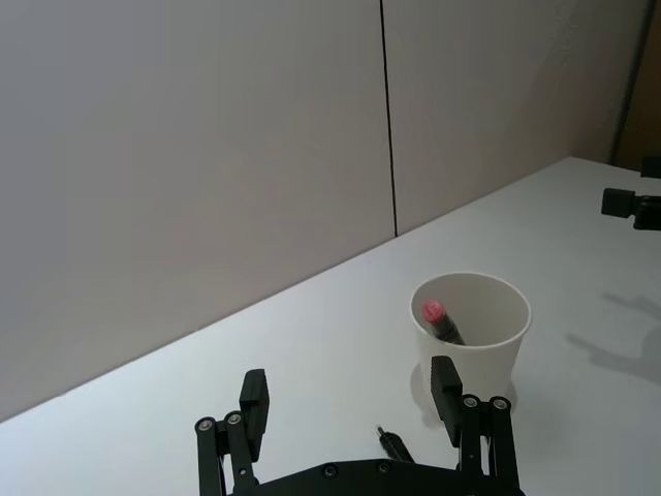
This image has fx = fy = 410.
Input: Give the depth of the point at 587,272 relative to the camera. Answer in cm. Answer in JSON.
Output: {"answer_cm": 49.0}
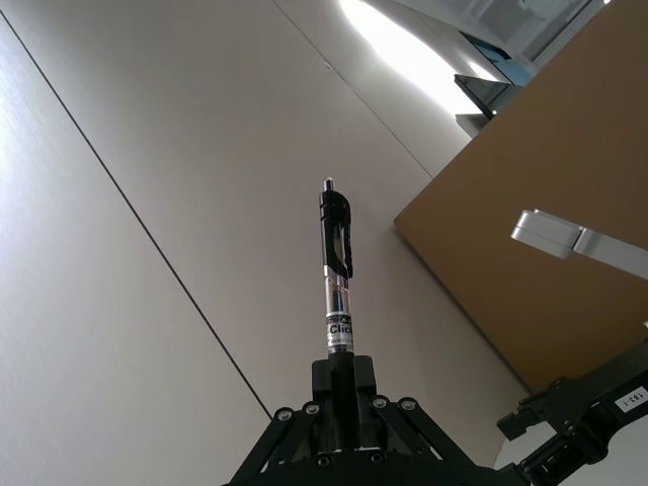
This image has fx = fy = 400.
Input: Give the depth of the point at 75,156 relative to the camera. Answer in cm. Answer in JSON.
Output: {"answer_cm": 65.3}
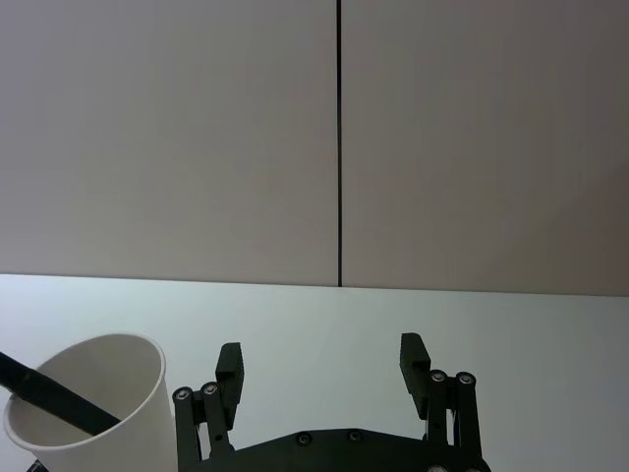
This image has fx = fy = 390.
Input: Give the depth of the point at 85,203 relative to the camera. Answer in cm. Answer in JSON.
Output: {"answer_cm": 48.5}
